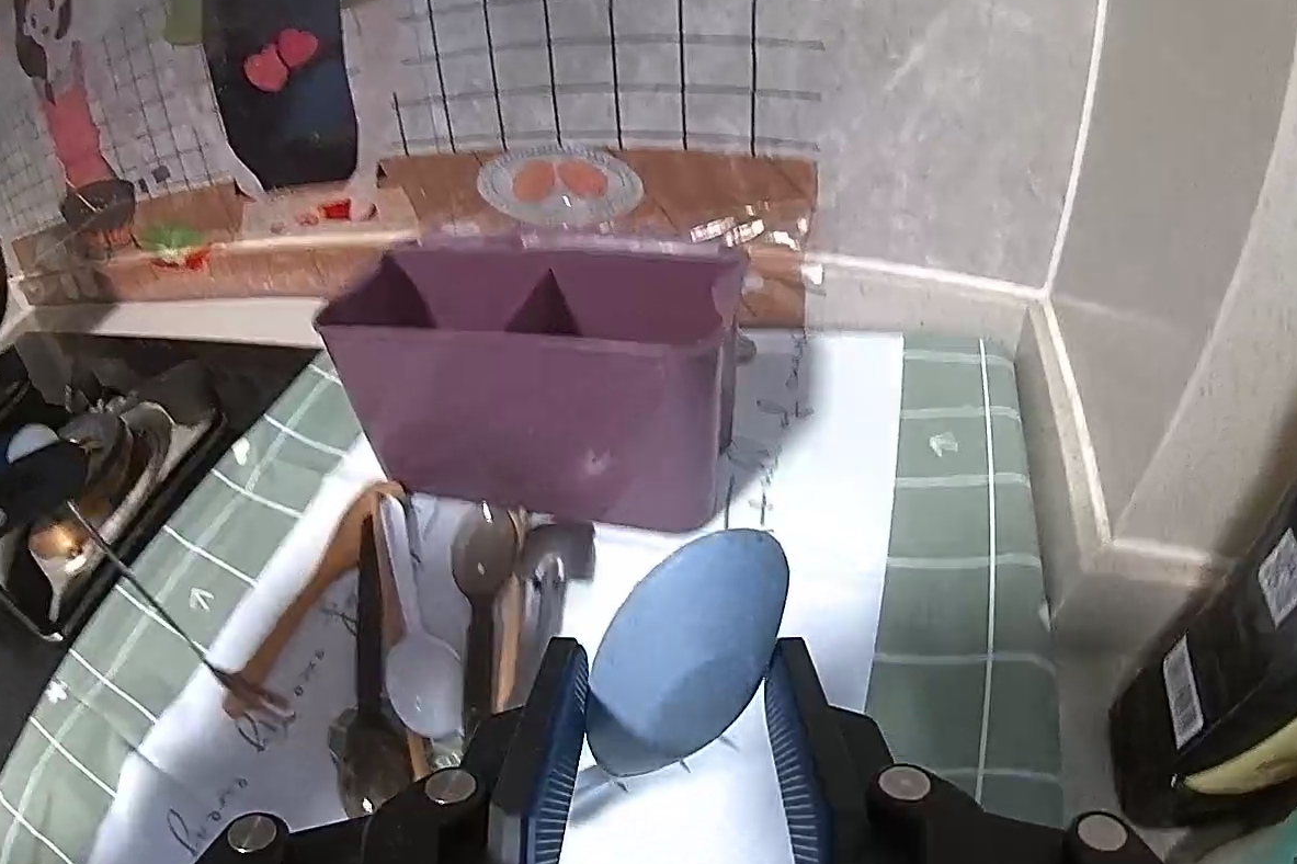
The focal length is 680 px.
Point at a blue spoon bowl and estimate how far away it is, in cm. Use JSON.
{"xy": [690, 651], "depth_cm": 11.2}
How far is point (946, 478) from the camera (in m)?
0.312
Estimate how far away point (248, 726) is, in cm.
24.5
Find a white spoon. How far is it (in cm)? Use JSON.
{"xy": [418, 671], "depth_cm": 26.7}
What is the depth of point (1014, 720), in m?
0.221
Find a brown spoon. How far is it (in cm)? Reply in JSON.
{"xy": [484, 556], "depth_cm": 30.7}
